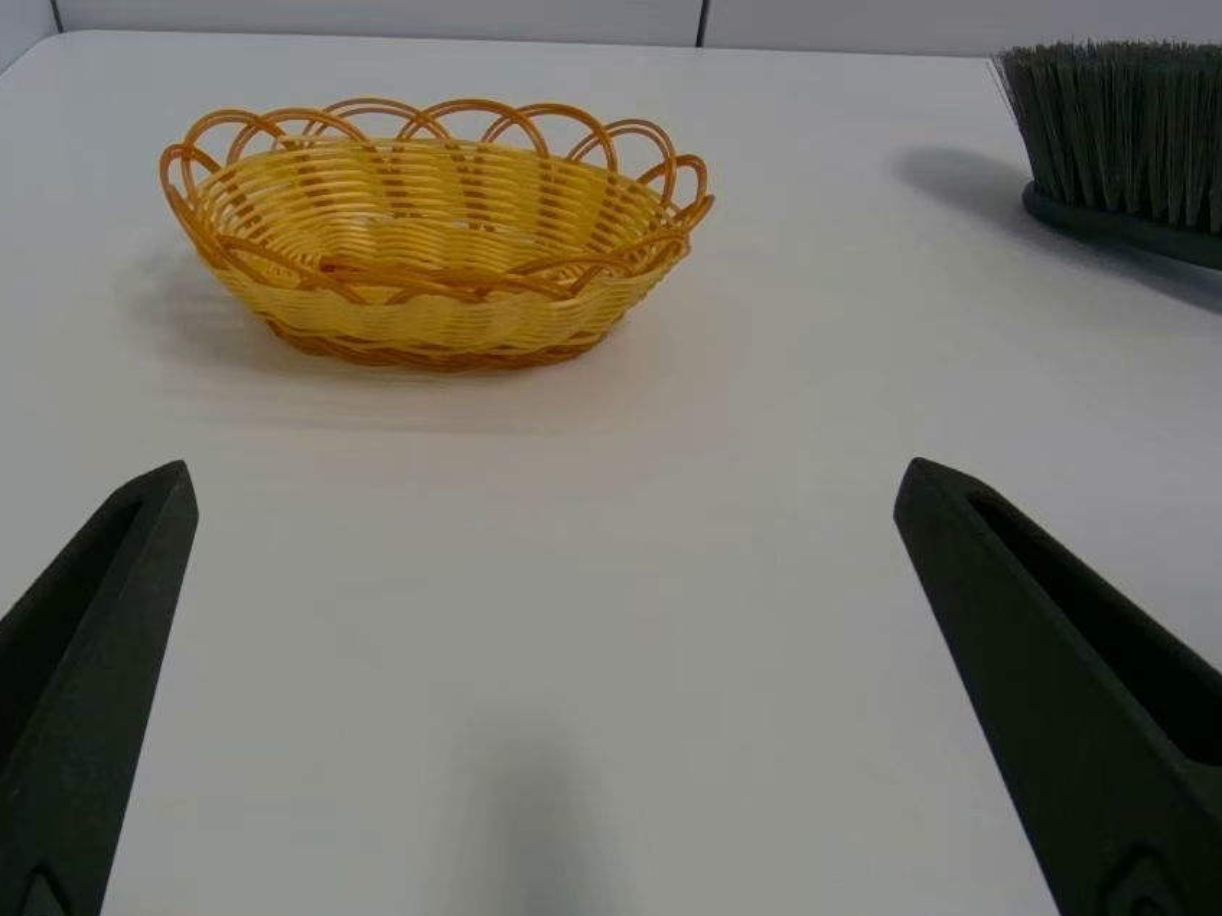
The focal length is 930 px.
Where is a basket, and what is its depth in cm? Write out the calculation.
Position in the image: (504, 276)
Opposite edges: (187, 231), (689, 238)
Size in pixels = √((689 - 187)² + (238 - 231)²) = 502 px
Real size ≈ 16.0 cm
Depth = focal length × real size / size in pixels = 930 × 16.0 / 502 = 29.6 cm
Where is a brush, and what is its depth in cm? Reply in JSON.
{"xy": [1208, 149], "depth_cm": 34.6}
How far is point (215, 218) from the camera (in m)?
0.324
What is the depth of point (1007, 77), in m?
0.398
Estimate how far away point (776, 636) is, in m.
0.236
